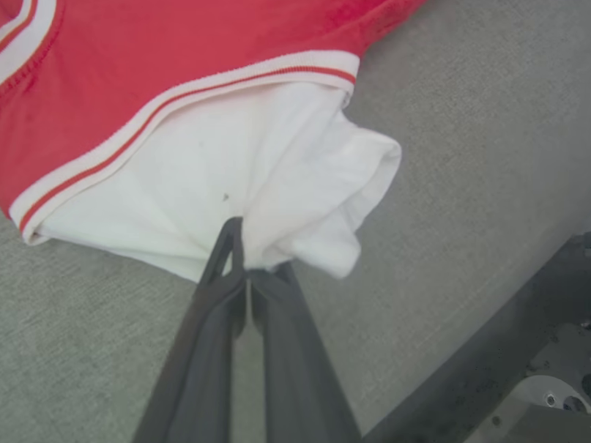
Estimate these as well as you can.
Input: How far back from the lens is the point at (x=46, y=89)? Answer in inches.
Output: The point at (x=46, y=89) appears at a camera distance of 6.6 in.
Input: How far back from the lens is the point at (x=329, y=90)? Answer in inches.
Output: The point at (x=329, y=90) appears at a camera distance of 6.1 in.
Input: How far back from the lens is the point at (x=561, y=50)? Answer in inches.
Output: The point at (x=561, y=50) appears at a camera distance of 9.4 in.
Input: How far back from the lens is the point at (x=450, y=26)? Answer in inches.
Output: The point at (x=450, y=26) appears at a camera distance of 8.8 in.
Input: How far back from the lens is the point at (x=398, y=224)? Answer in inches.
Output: The point at (x=398, y=224) appears at a camera distance of 7.5 in.
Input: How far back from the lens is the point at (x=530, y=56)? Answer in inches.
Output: The point at (x=530, y=56) appears at a camera distance of 9.1 in.
